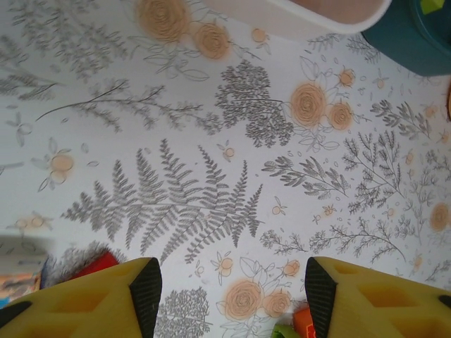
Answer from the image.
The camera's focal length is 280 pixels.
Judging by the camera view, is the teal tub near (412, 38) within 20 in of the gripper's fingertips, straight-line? yes
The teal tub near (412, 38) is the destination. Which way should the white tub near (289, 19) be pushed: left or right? right
